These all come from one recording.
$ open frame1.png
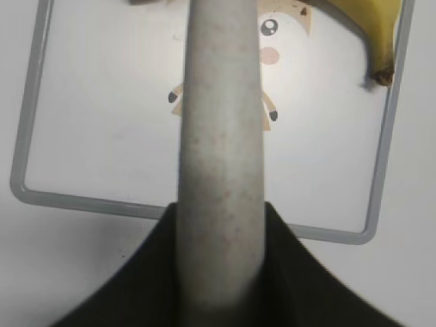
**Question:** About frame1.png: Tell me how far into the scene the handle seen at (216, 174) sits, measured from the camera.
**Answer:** Approx. 86 millimetres

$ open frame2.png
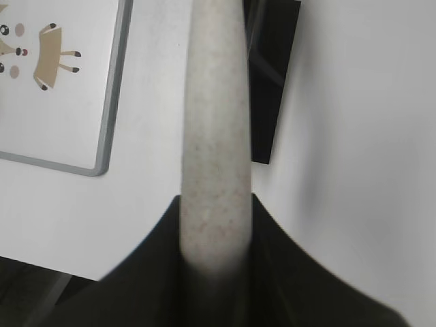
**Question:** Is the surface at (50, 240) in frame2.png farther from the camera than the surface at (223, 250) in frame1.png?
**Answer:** Yes

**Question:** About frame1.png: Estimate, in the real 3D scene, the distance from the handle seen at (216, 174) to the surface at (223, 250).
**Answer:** Approx. 16 millimetres

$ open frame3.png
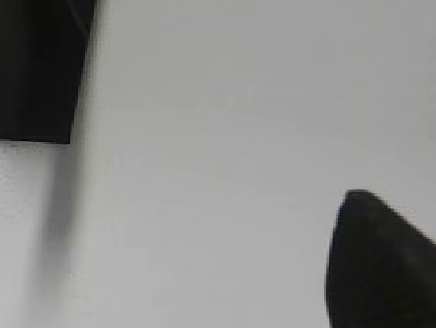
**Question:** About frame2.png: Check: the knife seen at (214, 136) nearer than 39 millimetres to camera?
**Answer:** No

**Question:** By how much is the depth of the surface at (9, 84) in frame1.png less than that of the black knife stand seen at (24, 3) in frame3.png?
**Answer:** 142 millimetres

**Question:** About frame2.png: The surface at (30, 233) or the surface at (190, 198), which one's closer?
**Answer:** The surface at (190, 198)

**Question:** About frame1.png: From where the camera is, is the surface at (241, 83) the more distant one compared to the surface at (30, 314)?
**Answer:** No

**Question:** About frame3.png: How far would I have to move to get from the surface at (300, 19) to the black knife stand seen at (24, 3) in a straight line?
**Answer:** Approx. 187 millimetres

